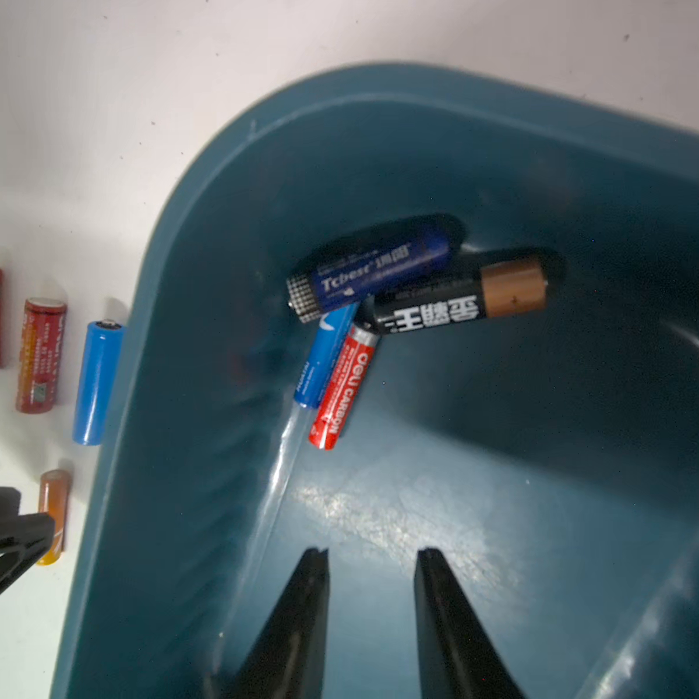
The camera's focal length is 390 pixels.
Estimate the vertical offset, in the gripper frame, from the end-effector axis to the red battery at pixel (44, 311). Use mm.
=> Up: 27 millimetres
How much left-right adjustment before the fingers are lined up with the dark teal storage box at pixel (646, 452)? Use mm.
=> Right: 83 millimetres
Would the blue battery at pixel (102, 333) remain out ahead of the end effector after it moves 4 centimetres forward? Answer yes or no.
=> Yes
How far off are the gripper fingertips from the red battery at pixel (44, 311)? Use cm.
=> 16.3 centimetres
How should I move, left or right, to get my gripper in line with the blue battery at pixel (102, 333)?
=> Left
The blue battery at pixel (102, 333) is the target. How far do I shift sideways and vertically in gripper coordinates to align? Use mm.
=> Left: 105 millimetres and up: 22 millimetres
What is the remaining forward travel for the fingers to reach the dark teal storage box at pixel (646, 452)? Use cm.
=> 2.8 centimetres
